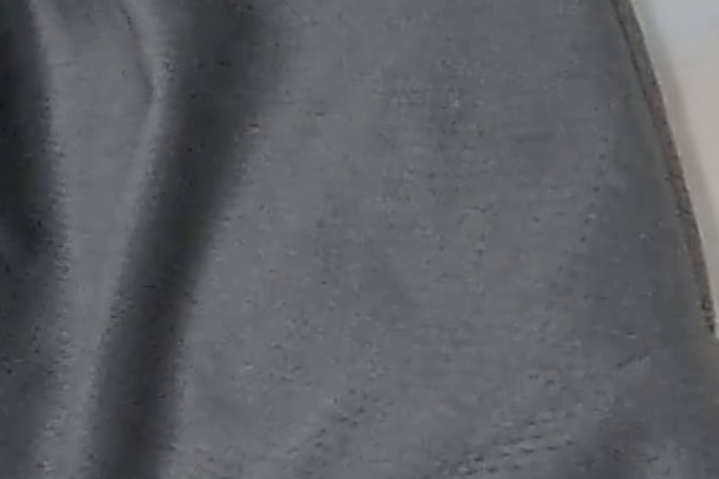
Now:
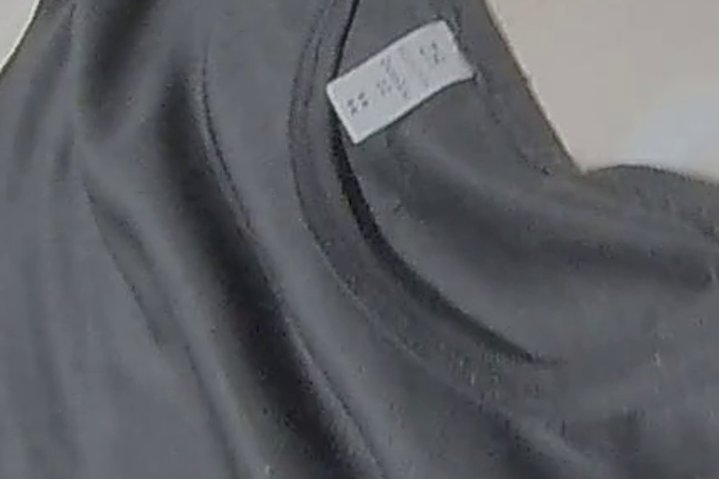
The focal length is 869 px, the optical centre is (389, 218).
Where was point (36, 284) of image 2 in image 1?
out of view
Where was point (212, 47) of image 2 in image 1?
out of view
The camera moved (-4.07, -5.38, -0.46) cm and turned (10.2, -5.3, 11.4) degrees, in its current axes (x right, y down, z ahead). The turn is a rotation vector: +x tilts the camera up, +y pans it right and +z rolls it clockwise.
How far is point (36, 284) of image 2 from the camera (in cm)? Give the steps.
Same point in image 1: out of view, so can't triangulate
Depth ≈ 31.7 cm
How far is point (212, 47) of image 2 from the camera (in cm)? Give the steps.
Same point in image 1: out of view, so can't triangulate
Depth ≈ 27.9 cm
